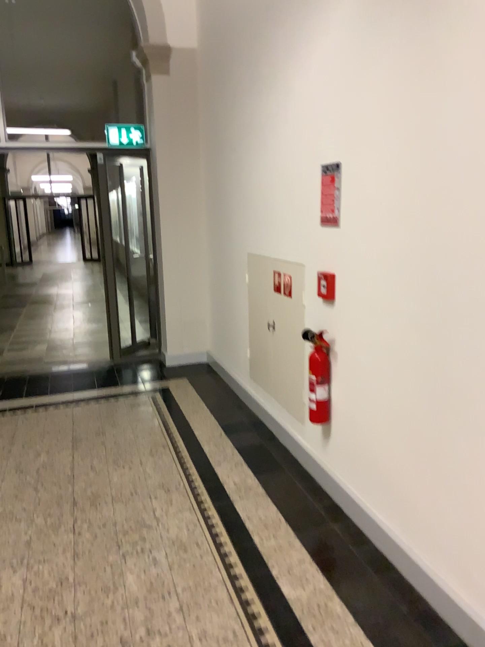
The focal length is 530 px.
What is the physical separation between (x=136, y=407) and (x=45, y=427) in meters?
0.73

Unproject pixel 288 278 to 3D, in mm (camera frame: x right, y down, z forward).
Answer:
(288, -238, 3312)

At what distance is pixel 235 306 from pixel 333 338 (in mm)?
1858

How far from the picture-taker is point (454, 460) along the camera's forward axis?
1920mm

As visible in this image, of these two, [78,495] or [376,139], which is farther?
[78,495]

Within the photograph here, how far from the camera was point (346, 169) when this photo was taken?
8.31ft

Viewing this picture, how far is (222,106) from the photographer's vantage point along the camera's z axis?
4.50 meters

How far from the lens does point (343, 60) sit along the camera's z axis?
244 cm

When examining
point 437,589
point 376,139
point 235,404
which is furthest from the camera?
point 235,404

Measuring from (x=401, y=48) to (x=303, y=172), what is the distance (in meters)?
1.01

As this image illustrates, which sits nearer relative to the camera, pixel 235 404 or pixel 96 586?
pixel 96 586

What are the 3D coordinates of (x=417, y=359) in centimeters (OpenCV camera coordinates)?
(69, 17, 210)

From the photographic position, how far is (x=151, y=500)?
2.95 metres

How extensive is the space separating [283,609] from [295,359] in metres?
1.48

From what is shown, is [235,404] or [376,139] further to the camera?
[235,404]

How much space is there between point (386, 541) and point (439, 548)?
40 cm

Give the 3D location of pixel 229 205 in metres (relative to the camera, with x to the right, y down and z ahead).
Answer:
(-0.10, -0.94, 4.52)

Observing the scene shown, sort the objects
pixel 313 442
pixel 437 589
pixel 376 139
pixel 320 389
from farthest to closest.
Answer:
1. pixel 313 442
2. pixel 320 389
3. pixel 376 139
4. pixel 437 589

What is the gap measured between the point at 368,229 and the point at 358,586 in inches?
59.7

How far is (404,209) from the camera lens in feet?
6.92

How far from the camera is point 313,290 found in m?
2.96

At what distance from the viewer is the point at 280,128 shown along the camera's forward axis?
10.6ft

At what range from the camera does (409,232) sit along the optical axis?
2.09 m
